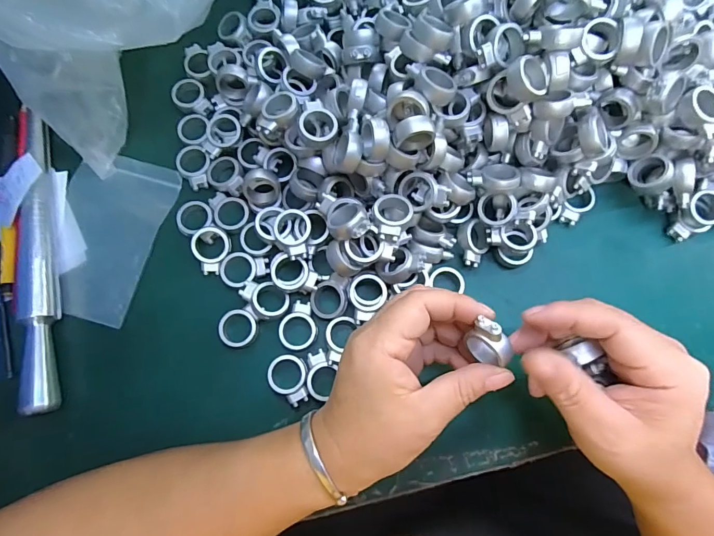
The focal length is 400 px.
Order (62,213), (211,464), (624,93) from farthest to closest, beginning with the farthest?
(62,213), (624,93), (211,464)

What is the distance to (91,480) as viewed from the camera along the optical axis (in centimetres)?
22.3

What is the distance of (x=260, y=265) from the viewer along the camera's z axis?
0.947 ft

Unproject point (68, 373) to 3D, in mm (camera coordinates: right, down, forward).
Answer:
(-199, 73, 277)

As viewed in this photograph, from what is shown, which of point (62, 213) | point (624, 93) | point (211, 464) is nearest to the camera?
point (211, 464)

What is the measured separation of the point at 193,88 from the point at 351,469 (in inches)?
11.68

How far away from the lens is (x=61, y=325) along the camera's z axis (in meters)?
0.28

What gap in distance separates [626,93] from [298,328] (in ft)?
0.89

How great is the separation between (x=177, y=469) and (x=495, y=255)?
0.25 metres

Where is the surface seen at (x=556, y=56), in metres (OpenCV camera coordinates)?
(0.118, -0.125, 0.239)

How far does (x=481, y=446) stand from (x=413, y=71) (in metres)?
0.25

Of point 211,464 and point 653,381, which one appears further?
point 211,464

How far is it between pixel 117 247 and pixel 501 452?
1.002 ft

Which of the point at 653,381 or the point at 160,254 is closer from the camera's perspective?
the point at 653,381

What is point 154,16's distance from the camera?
0.22m

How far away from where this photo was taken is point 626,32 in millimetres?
245

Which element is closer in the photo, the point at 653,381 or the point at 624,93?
the point at 653,381

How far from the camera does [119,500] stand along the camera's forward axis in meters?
0.21

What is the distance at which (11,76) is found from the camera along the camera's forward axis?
0.27 metres

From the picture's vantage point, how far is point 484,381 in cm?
21.4

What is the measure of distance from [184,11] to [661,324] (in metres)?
0.39

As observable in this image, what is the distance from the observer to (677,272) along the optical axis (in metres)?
0.30

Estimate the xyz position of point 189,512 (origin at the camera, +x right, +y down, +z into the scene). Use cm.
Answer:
(-8.5, 12.4, 20.4)
